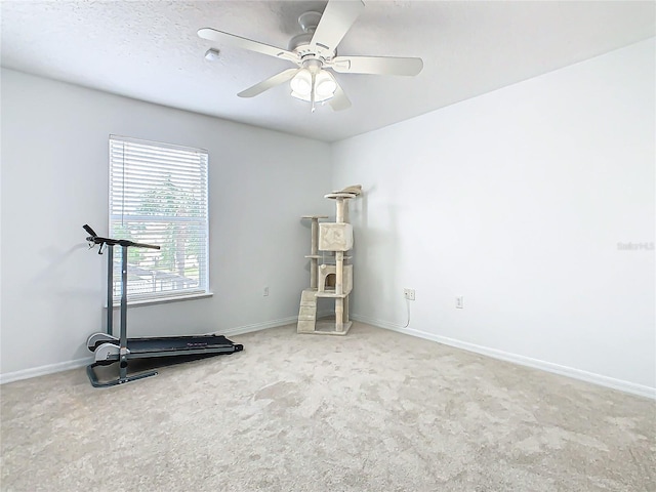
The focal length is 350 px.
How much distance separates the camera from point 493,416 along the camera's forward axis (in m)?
2.20

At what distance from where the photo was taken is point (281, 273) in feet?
14.6

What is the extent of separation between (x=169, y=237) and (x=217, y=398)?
72.1 inches

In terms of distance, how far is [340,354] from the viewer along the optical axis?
3.36m

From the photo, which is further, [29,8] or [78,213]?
[78,213]

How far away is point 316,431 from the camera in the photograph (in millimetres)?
2047

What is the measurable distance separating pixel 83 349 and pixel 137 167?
5.62 ft

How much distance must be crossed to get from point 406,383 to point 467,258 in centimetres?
146

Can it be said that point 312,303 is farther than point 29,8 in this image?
Yes

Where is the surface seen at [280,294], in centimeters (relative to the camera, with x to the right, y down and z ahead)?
(-61, 62, 446)

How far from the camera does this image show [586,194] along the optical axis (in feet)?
8.86

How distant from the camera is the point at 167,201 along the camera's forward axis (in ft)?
11.7

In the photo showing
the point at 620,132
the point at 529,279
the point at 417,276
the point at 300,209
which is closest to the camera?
the point at 620,132

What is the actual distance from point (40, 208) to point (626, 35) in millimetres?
4509

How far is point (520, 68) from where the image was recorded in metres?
2.76

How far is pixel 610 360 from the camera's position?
2611 mm

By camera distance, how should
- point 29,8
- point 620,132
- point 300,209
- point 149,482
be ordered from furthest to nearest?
point 300,209, point 620,132, point 29,8, point 149,482

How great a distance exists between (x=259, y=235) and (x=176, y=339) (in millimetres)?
1513

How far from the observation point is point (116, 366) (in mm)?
3059

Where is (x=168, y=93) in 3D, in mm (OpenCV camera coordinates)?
(-1446, -1381, 3178)

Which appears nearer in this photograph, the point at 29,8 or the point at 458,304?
the point at 29,8

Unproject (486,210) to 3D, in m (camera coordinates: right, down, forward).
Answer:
(1.51, -0.34, 3.33)

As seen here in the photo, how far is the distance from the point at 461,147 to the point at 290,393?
9.17ft
